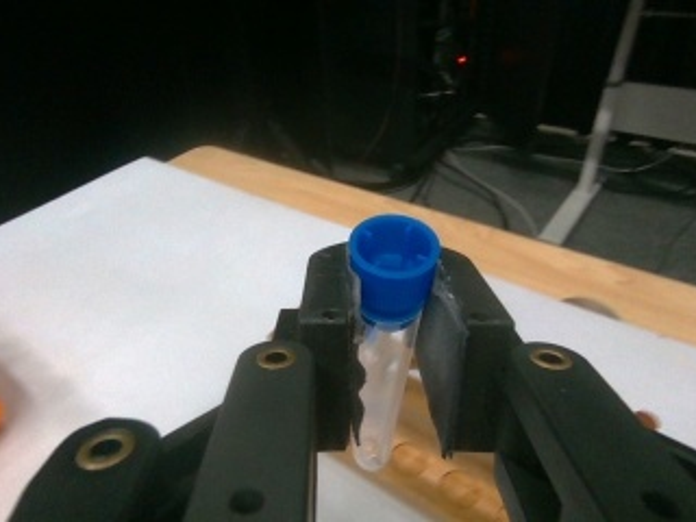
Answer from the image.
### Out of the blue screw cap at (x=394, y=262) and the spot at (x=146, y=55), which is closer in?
The blue screw cap at (x=394, y=262), I think.

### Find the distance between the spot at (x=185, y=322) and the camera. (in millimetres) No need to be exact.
That's 368 millimetres.

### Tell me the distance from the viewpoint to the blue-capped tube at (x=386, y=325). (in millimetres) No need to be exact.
The depth is 86 millimetres.

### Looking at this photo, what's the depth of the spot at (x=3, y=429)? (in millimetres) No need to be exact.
I'd estimate 298 millimetres.

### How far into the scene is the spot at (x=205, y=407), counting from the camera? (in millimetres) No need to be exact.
305 millimetres, roughly.

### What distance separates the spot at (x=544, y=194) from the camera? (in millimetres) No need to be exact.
1681 millimetres or so.

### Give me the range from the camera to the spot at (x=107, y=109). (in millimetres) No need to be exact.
Looks like 1126 millimetres.

